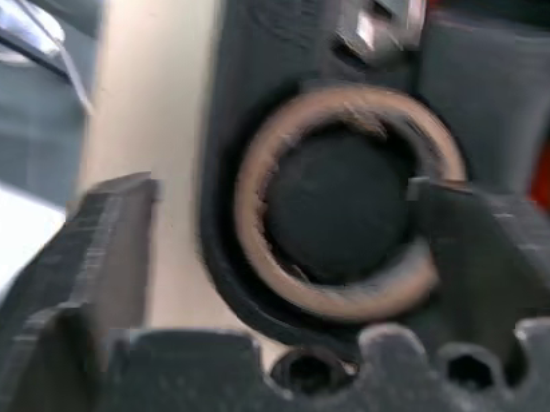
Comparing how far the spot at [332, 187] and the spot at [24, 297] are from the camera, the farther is the spot at [332, 187].
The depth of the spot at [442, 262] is 4 inches.
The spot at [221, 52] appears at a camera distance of 5 inches.
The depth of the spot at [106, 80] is 6 inches.
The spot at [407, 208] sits 5 inches from the camera.
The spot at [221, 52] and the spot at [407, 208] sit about 2 inches from each other.
